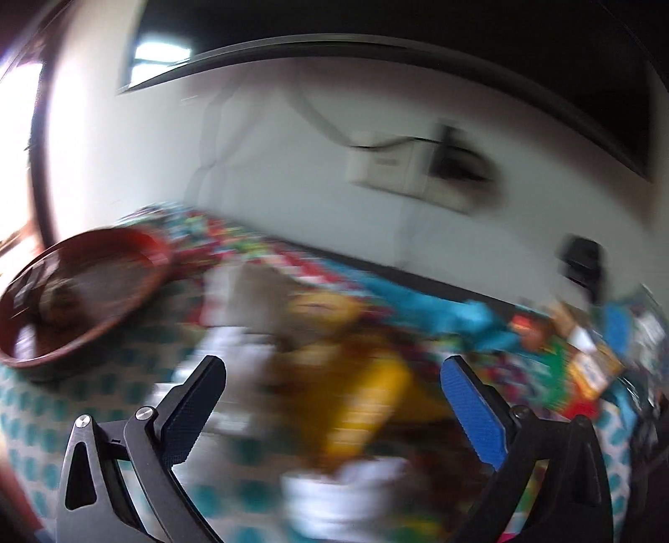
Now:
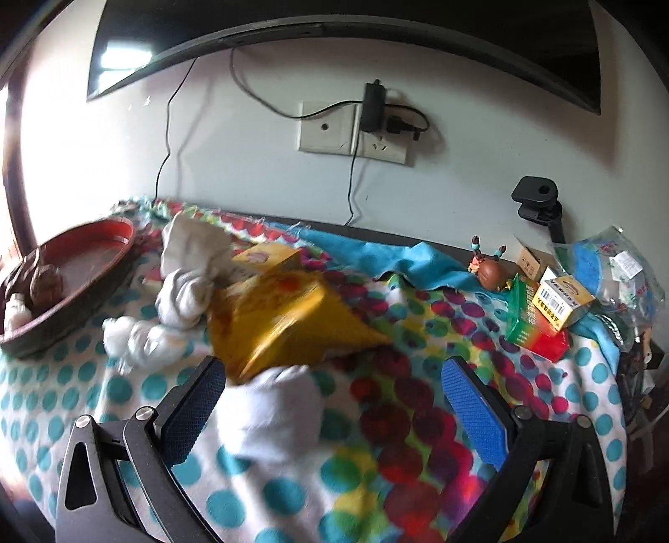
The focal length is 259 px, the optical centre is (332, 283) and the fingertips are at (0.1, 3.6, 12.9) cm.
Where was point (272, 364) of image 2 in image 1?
[355, 453]
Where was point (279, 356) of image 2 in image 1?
[362, 444]
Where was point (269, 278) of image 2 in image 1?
[338, 343]
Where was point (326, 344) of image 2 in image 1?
[399, 424]
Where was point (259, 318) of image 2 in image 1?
[333, 394]
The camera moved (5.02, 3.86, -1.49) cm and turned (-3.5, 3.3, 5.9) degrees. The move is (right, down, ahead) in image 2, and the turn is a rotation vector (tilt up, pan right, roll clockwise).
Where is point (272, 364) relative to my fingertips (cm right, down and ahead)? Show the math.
Same point in image 1: (355, 453)
Lens distortion: too large to triangulate
Depth by eye ≈ 14.3 cm
Right of the camera ≈ -3.5 cm
Down from the camera ≈ 4.7 cm
Offset = (right, down, depth) − fingertips = (-3.5, 4.7, 14.3) − (0.1, 3.6, 12.9) = (-3.6, 1.1, 1.4) cm
Between the fingers? maybe
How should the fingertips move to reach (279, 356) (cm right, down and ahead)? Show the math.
Same point in image 1: (362, 444)
Lens distortion: too large to triangulate
Depth by eye ≈ 14.8 cm
Right of the camera ≈ -3.2 cm
Down from the camera ≈ 4.3 cm
Offset = (right, down, depth) − fingertips = (-3.2, 4.3, 14.8) − (0.1, 3.6, 12.9) = (-3.3, 0.7, 1.9) cm
Between the fingers? no
